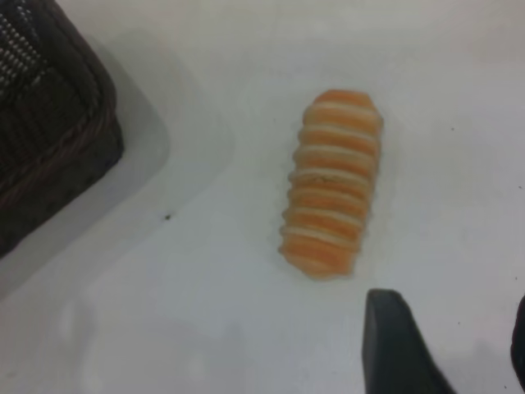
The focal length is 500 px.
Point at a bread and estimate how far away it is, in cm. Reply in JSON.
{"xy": [333, 185], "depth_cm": 35.6}
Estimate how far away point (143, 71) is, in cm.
48.7
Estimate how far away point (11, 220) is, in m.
0.403
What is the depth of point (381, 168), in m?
0.396
